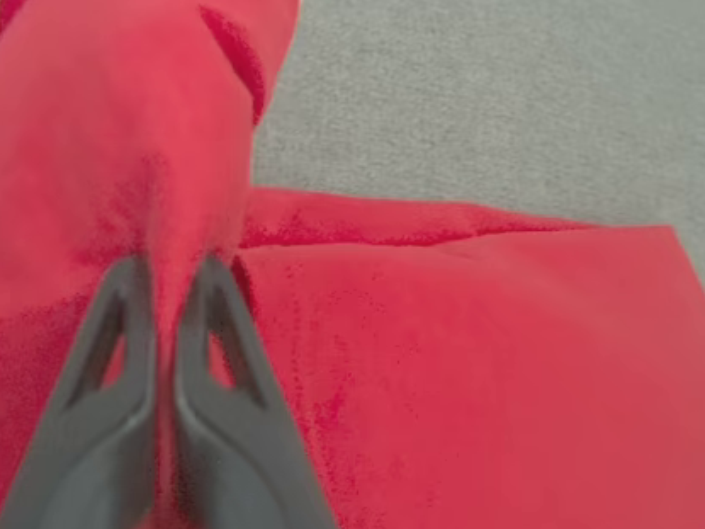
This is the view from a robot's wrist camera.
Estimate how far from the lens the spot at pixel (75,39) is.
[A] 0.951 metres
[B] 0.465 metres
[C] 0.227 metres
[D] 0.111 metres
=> [D]
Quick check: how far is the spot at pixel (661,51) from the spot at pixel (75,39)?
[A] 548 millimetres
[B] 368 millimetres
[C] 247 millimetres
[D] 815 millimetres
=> [B]
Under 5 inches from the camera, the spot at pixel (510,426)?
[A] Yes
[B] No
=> [B]
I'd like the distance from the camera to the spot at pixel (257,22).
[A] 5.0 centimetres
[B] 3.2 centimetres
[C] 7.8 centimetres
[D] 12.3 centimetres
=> [D]
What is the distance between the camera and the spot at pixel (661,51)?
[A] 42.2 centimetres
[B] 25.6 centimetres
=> [A]
